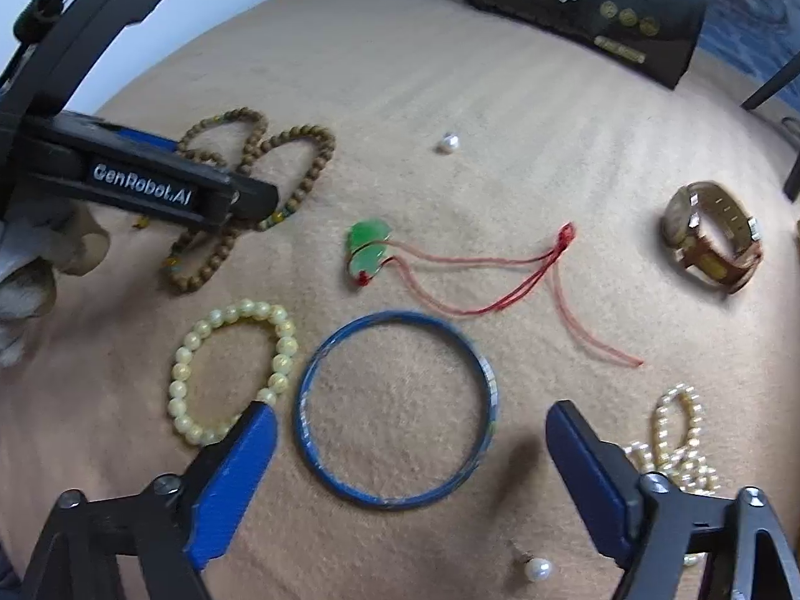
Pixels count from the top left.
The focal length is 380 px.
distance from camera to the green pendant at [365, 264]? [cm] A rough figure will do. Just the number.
16

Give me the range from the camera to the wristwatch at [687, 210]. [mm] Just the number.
143

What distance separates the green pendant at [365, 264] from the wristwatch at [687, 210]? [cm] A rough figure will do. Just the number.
15

